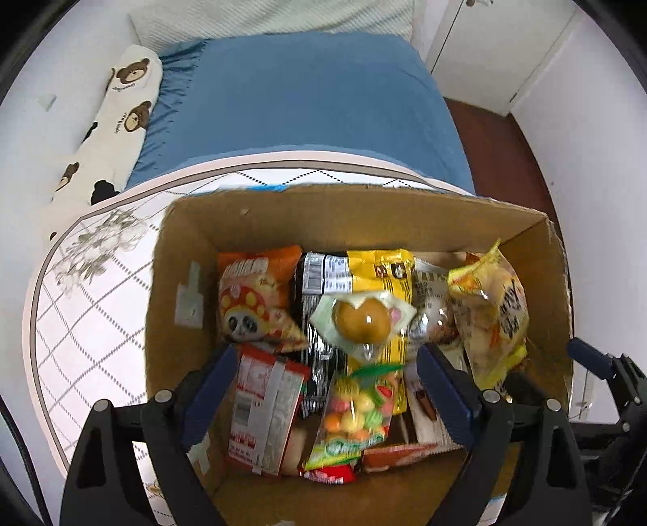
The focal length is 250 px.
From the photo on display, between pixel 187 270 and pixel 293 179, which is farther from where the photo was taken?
pixel 293 179

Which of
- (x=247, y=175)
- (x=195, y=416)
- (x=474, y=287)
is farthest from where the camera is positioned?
(x=247, y=175)

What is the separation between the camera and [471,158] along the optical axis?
1.13 metres

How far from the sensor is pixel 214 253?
0.21 meters

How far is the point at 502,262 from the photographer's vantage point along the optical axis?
0.17 metres

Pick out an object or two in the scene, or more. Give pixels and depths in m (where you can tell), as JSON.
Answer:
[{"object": "yellow cake", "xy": [491, 312], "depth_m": 0.162}, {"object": "bear-print pillow", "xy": [109, 130]}, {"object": "open cardboard box", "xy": [364, 215], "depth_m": 0.180}, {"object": "blue bed", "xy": [299, 101], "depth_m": 0.672}, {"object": "brown round bun", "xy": [362, 322], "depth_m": 0.181}]

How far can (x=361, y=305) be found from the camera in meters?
0.18

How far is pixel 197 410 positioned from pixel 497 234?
27.8 cm

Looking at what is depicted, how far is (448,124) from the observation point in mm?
688

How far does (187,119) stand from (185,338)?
833 mm

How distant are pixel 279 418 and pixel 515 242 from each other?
29.2 centimetres

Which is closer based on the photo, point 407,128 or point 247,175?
point 247,175

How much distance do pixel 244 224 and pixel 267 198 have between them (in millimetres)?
38

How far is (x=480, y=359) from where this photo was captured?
0.17 m

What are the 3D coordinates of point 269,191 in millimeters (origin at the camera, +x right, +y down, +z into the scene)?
(-34, -50, 150)

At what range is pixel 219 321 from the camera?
21.5 centimetres

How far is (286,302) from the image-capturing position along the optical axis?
19.4cm

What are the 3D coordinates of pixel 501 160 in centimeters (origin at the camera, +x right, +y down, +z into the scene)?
(111.8, -69.3, 115.4)
